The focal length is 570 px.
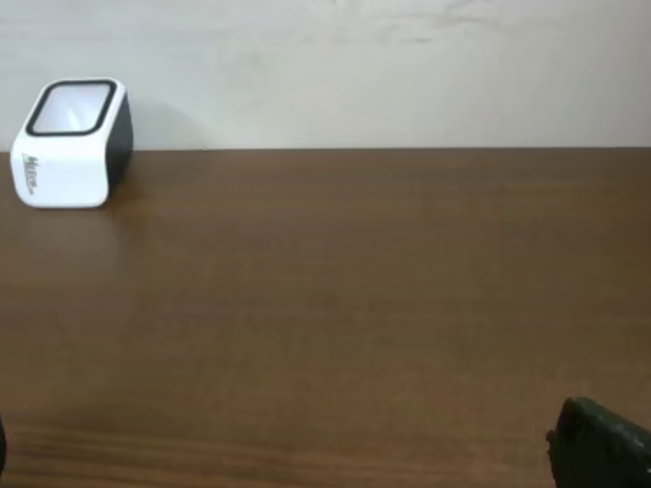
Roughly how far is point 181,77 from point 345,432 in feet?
1.419

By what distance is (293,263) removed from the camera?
0.438m

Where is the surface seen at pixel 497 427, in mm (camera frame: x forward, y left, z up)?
(308, -89, -95)

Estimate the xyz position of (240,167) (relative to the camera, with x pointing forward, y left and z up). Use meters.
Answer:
(0.589, 0.090, 0.081)

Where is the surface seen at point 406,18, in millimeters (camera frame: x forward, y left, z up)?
(561, -80, 224)

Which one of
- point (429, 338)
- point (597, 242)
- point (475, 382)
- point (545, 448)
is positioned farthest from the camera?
point (597, 242)

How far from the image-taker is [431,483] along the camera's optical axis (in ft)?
0.916

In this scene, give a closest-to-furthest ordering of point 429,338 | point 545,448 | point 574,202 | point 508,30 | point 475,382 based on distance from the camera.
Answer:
1. point 545,448
2. point 475,382
3. point 429,338
4. point 574,202
5. point 508,30

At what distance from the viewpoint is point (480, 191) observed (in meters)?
0.537

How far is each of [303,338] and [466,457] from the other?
0.120 metres

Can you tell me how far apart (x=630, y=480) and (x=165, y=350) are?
12.19 inches

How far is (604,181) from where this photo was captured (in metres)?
0.553

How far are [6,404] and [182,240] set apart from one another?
191 millimetres

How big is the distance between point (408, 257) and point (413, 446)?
0.173 meters

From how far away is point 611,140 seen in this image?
0.628 m

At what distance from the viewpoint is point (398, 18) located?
0.561m

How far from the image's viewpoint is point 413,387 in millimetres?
331

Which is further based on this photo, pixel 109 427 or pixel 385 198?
pixel 385 198

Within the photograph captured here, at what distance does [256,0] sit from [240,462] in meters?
0.441

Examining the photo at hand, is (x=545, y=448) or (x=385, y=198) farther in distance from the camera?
(x=385, y=198)

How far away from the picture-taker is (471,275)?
422 mm

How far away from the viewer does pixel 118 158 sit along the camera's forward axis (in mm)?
537

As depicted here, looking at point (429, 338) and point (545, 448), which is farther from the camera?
point (429, 338)
